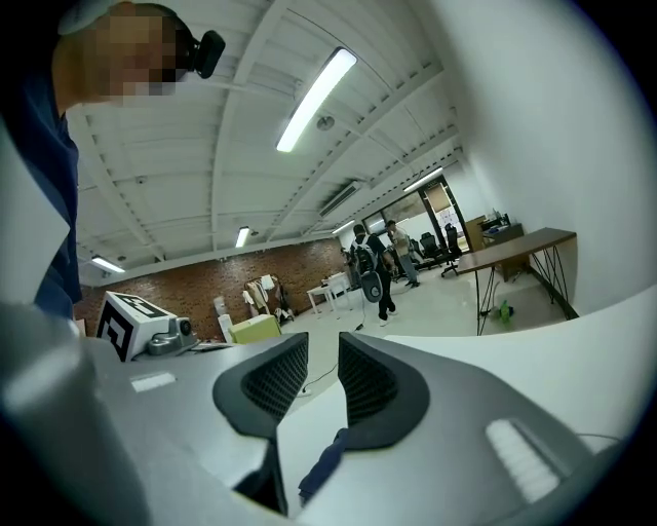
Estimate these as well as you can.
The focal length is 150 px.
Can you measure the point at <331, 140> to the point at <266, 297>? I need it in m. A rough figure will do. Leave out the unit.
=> 3.9
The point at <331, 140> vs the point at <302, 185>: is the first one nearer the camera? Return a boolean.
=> True
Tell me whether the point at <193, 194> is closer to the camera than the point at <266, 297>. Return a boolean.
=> True
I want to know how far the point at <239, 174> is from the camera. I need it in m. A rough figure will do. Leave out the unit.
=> 2.0
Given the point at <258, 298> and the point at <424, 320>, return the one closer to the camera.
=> point at <424, 320>
